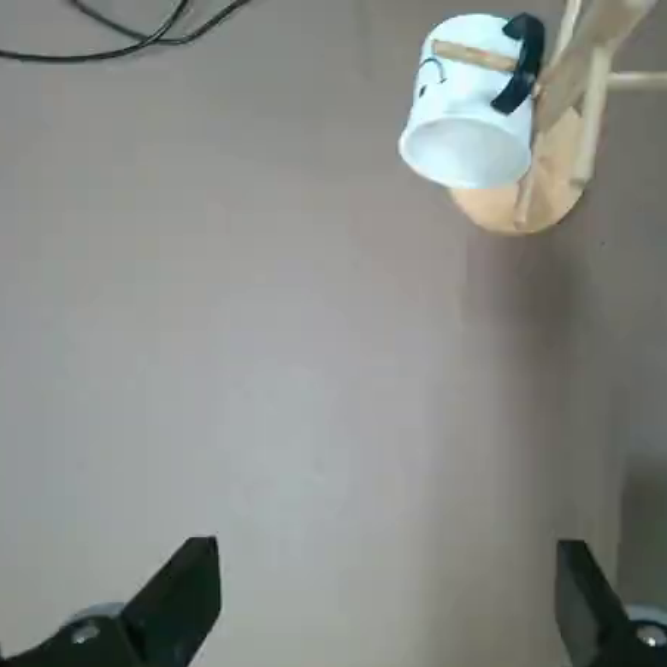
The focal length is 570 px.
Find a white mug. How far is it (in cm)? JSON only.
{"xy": [467, 136], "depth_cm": 37.8}
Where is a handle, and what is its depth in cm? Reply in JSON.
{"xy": [526, 28], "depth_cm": 35.7}
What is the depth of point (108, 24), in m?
0.571
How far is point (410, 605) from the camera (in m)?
0.646
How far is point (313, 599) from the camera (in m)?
0.644
